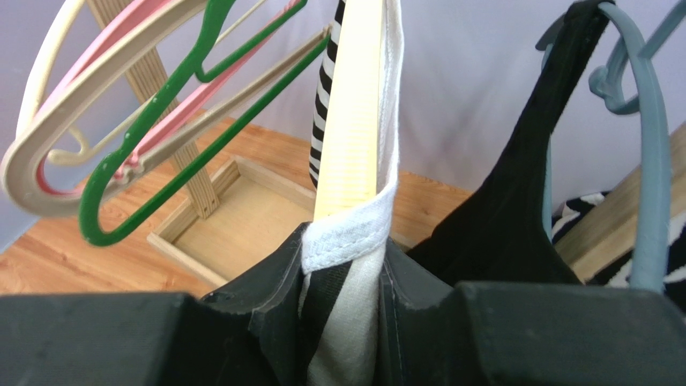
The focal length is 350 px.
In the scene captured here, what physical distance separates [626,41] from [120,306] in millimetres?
255

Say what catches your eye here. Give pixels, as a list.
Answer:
- cream hanger (352,104)

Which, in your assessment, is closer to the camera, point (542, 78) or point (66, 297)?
point (66, 297)

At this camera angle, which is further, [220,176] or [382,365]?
[220,176]

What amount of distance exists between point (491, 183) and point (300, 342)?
32.7 centimetres

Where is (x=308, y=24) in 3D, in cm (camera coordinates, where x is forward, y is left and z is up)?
(58.9, 5.1, 28.6)

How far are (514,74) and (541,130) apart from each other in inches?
11.97

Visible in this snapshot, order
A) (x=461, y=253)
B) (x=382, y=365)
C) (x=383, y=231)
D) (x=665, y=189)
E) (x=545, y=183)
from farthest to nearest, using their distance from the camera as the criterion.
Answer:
(x=461, y=253), (x=545, y=183), (x=665, y=189), (x=383, y=231), (x=382, y=365)

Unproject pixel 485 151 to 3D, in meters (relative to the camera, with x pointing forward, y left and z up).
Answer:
(0.643, -0.274, 0.074)

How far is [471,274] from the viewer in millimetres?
337

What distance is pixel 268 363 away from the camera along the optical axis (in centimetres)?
6.3

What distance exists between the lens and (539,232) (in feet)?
0.790

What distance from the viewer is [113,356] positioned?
3.1cm

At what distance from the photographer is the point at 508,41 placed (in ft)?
1.583

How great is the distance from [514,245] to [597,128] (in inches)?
15.26

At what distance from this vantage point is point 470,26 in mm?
487

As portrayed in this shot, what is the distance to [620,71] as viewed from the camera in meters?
0.191

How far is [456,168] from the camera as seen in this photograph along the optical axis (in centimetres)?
70.0
